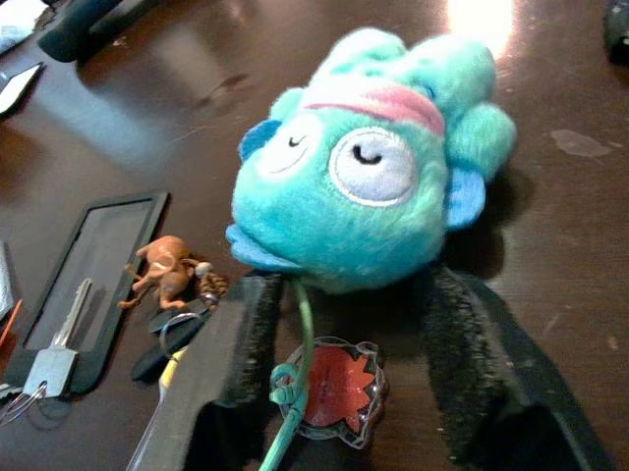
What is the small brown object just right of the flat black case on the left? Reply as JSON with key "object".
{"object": "animal figurine"}

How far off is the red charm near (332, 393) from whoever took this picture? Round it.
approximately 11 cm

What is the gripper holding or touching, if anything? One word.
Plush

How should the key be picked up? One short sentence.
Grip it by its wide, flat head and lift gently, since it's attached to a ring.

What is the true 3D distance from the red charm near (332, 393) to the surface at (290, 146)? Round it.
approximately 7 cm

